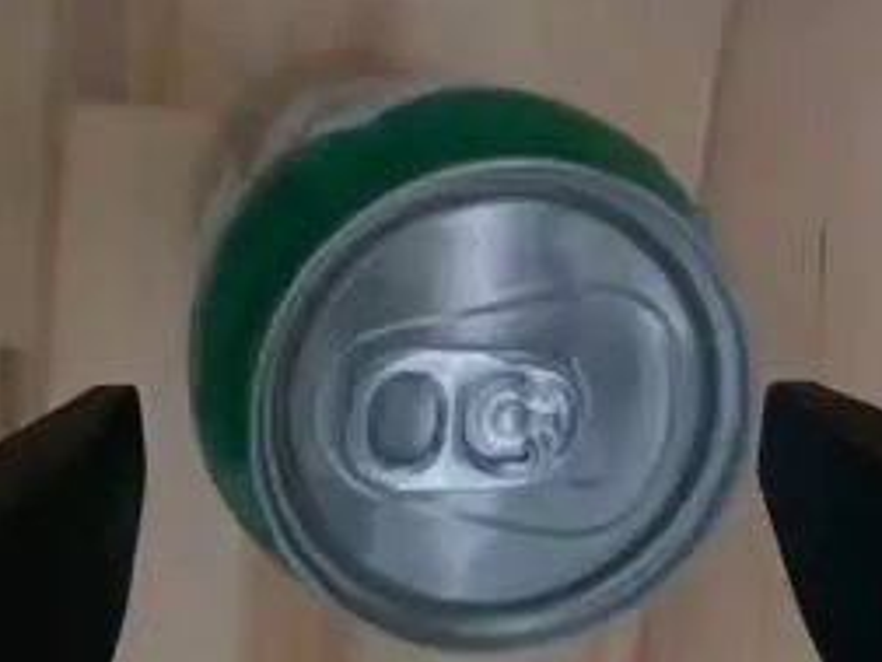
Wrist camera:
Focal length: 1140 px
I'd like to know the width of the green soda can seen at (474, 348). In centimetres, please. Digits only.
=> 5.9
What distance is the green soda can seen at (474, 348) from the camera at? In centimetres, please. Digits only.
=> 11.6
